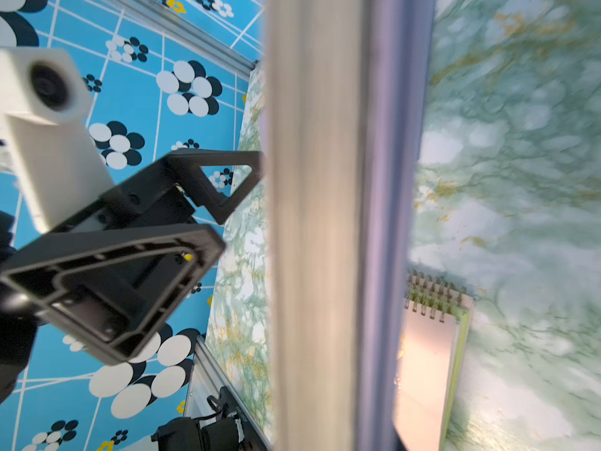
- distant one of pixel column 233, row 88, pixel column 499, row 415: Pixel column 233, row 88.
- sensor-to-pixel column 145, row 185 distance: 19.1 centimeters.
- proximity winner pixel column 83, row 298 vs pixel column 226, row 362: Pixel column 83, row 298.
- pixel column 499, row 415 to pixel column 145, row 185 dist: 32.3 centimeters.
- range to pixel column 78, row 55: 54.9 centimeters.
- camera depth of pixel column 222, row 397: 55.2 centimeters.
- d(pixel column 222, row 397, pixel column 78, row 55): 70.6 centimeters.
